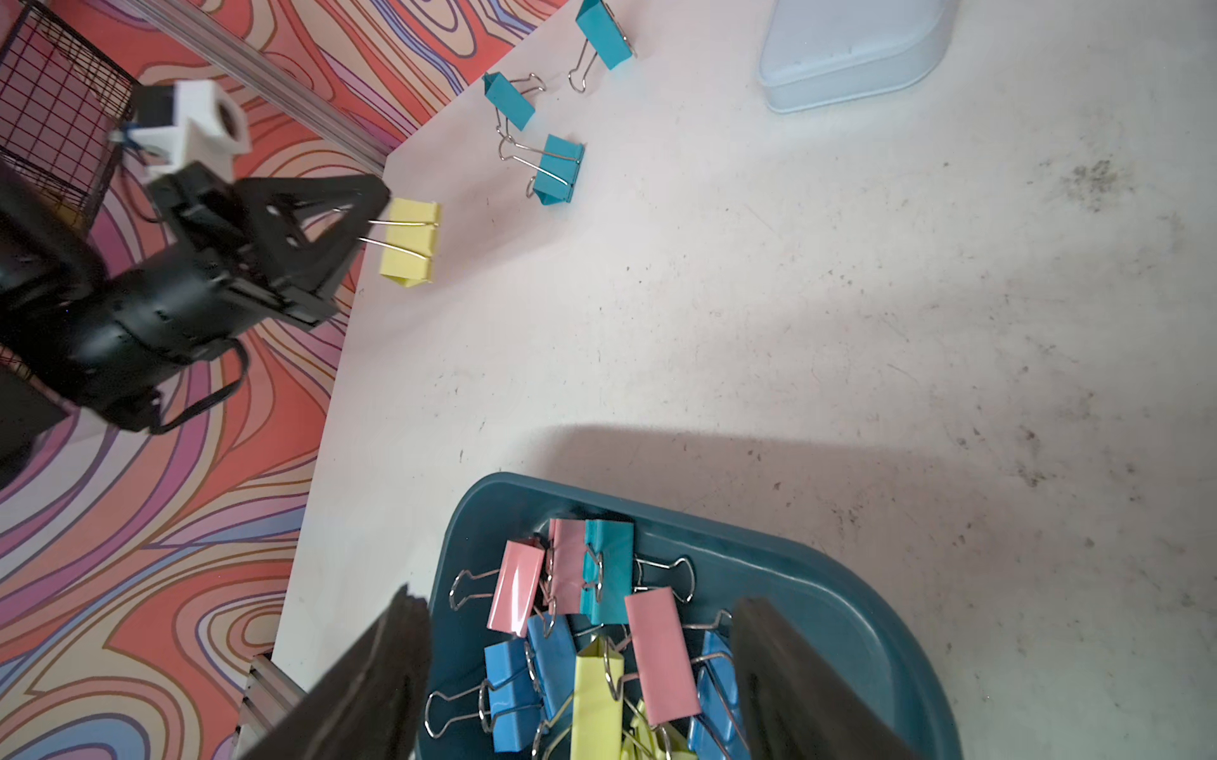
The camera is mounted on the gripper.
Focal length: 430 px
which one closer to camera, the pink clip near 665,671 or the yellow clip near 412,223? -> the pink clip
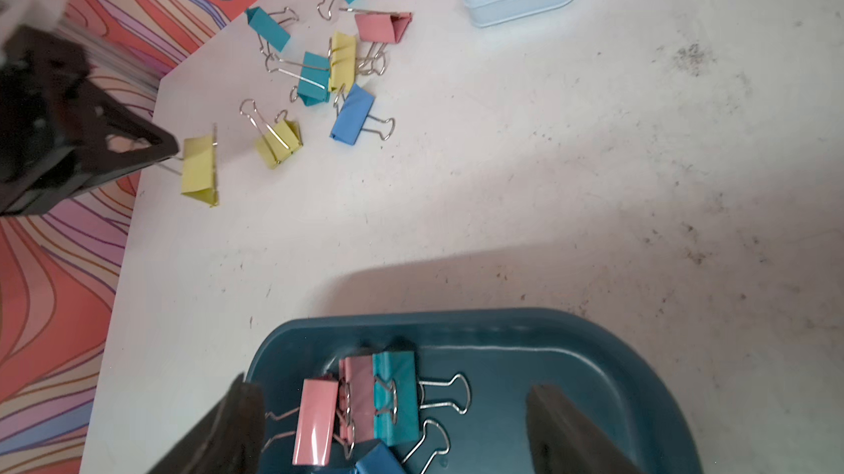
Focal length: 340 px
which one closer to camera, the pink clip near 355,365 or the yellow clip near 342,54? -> the pink clip
